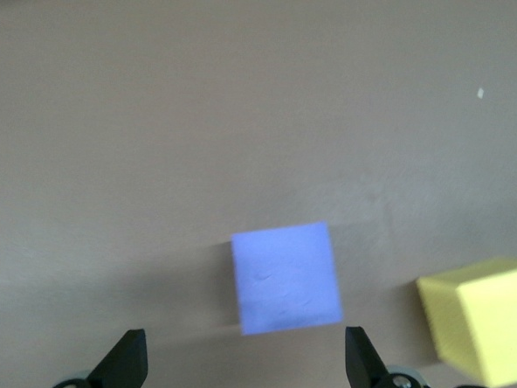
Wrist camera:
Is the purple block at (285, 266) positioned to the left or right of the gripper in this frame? right
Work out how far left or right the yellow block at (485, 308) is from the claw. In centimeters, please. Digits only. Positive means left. -14.0
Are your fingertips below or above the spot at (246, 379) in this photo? above
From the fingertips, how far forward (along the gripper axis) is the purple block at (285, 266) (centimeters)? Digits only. 4.0
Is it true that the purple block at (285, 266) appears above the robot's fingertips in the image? yes
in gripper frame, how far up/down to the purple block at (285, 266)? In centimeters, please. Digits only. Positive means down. -2.3
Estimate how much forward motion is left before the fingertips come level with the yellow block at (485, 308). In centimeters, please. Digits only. 3.4
